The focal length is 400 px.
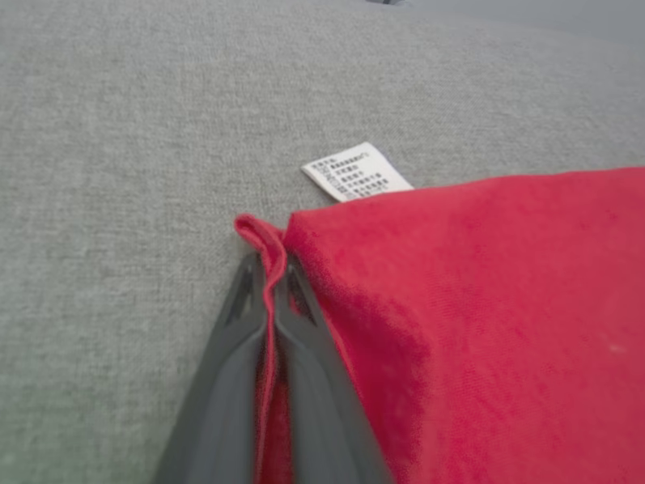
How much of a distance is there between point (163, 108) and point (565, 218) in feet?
0.442

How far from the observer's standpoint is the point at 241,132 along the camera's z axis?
124 millimetres

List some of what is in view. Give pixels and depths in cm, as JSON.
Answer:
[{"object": "red hem", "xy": [266, 238], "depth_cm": 10.1}]

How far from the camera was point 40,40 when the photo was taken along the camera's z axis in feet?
0.423

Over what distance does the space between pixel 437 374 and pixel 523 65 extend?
17.6 cm

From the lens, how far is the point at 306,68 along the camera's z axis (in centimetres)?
15.5

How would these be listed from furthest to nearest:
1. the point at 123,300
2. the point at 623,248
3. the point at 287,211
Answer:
the point at 623,248 → the point at 287,211 → the point at 123,300

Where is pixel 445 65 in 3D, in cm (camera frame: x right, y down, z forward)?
(5.4, -7.8, 18.2)

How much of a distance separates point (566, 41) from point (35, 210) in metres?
0.284

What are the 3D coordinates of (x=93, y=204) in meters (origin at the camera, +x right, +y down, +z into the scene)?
(-0.058, -0.010, 0.096)

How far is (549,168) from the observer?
153mm

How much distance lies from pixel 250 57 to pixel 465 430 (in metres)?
0.141

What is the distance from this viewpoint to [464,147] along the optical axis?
0.147 m

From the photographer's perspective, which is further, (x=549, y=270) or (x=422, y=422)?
(x=549, y=270)

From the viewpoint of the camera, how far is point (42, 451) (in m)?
0.066

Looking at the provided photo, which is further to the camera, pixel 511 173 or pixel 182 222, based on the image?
pixel 511 173

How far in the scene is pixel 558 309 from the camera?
115 mm

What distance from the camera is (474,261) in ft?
0.386
